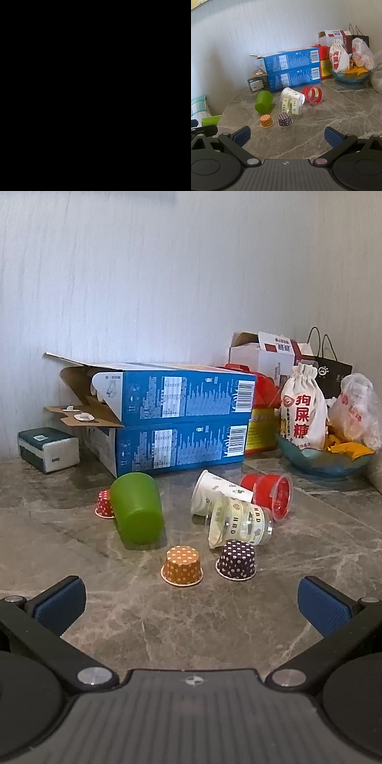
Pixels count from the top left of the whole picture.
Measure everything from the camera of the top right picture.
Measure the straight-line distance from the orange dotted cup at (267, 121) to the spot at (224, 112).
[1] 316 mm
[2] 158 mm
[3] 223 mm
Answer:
1
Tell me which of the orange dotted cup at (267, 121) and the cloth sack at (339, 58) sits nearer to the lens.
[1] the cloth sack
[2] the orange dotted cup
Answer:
2
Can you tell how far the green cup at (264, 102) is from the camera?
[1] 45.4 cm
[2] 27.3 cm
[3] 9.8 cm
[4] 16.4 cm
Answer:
1
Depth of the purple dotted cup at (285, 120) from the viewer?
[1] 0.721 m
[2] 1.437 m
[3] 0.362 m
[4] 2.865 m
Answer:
3
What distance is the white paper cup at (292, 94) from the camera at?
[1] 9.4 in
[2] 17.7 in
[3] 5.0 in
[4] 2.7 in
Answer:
2
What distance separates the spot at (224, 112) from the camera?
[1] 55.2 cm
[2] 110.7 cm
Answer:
1
